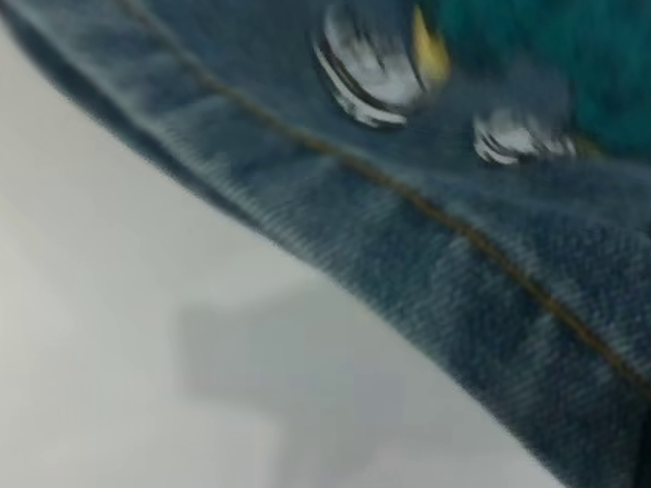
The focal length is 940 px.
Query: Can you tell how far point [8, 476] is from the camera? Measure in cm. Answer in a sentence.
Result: The image puts point [8, 476] at a depth of 23.5 centimeters.
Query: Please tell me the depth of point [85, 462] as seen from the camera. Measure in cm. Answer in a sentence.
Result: From the viewpoint of this photo, point [85, 462] is 23.4 centimeters away.
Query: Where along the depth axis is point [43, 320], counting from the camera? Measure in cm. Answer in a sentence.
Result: The camera sees point [43, 320] at a depth of 22.5 centimeters.
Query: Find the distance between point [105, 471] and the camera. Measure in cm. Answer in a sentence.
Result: From the look of it, point [105, 471] is 23.4 centimeters from the camera.
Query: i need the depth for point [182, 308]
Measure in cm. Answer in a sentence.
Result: Point [182, 308] sits 22.4 centimeters from the camera.
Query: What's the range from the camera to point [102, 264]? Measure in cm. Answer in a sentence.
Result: From the look of it, point [102, 264] is 22.2 centimeters from the camera.
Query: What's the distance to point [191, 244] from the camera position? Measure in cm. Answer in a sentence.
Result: Point [191, 244] is at a depth of 22.0 centimeters.
